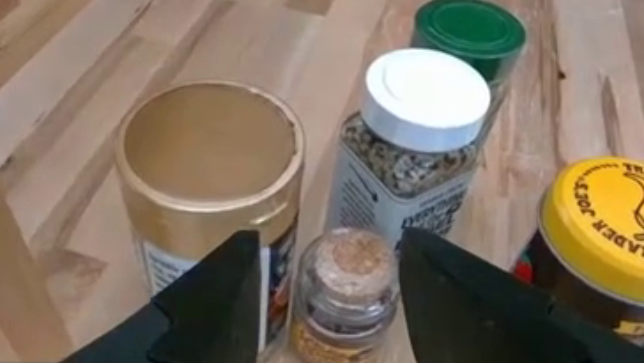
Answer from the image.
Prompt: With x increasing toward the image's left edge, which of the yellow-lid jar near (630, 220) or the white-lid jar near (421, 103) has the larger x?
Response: The white-lid jar

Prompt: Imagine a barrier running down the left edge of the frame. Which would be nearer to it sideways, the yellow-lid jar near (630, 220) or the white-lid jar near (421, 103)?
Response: The white-lid jar

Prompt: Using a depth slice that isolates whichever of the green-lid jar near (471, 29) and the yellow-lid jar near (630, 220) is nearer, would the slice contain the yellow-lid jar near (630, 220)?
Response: Yes

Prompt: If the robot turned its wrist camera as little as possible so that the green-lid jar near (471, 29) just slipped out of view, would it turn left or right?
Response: Left

